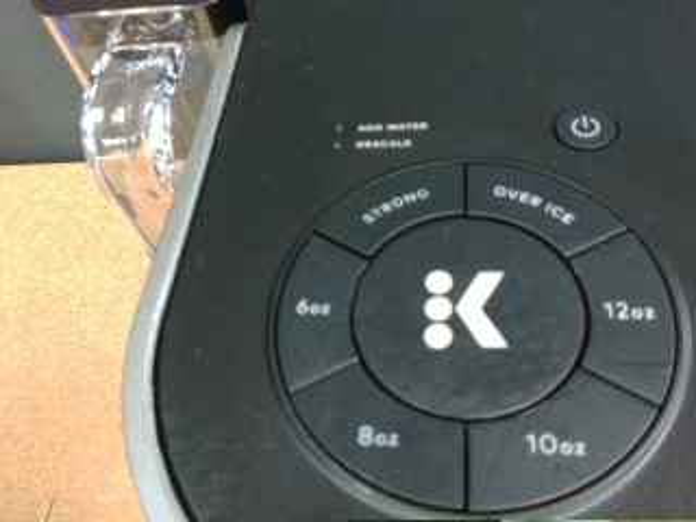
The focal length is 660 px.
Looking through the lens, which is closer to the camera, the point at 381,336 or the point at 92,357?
the point at 381,336

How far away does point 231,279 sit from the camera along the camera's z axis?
126 mm

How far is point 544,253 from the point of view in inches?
4.70

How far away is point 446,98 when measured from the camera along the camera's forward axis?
143 millimetres

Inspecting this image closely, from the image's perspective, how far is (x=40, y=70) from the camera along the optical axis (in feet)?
1.74

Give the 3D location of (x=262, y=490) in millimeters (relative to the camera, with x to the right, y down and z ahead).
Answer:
(-15, 36, 105)

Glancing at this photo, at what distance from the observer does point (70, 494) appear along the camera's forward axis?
0.43 m

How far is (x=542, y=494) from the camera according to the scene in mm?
99

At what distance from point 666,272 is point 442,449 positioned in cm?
4.9

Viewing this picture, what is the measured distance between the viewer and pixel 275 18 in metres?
0.17

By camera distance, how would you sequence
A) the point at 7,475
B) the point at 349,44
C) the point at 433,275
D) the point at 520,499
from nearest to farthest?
the point at 520,499, the point at 433,275, the point at 349,44, the point at 7,475

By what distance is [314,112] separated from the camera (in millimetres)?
147

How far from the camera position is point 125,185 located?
0.21 meters

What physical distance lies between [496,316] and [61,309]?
0.47 m

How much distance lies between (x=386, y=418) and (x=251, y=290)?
3.6cm

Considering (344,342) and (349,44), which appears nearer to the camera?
(344,342)

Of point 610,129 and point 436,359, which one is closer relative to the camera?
point 436,359

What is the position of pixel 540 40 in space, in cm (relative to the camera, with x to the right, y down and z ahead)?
(4.0, -4.9, 14.9)

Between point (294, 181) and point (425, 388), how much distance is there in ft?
0.17

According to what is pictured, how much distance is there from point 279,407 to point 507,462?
0.123 feet

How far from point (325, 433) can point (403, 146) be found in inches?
2.42

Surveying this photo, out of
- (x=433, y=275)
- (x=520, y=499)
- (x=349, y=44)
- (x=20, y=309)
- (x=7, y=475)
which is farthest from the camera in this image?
(x=20, y=309)

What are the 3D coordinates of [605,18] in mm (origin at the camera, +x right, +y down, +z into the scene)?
(55, -54, 150)
